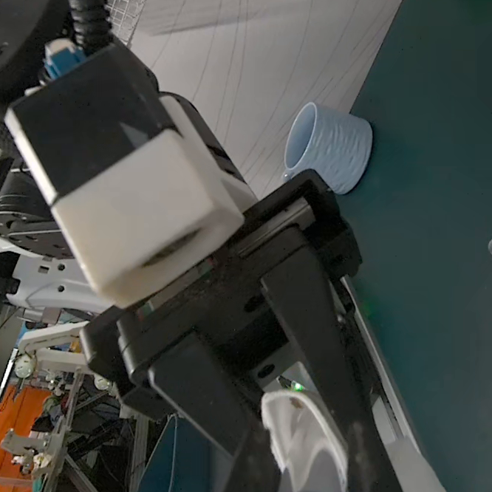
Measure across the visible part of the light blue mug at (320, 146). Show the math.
Actual span ≈ 10.9 cm
Edges: (287, 136), (367, 161)
Span in the image = sqrt((367 - 287)^2 + (161 - 136)^2) = 84 px
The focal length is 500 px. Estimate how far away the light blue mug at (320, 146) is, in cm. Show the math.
Depth = focal length * actual span / span in the image = 500 * 10.9 / 84 = 64.9 cm
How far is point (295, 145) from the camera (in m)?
0.65
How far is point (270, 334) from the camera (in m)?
0.16
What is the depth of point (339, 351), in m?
0.14
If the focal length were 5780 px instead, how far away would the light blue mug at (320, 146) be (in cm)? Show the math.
Depth = focal length * actual span / span in the image = 5780 * 10.9 / 84 = 750.0 cm
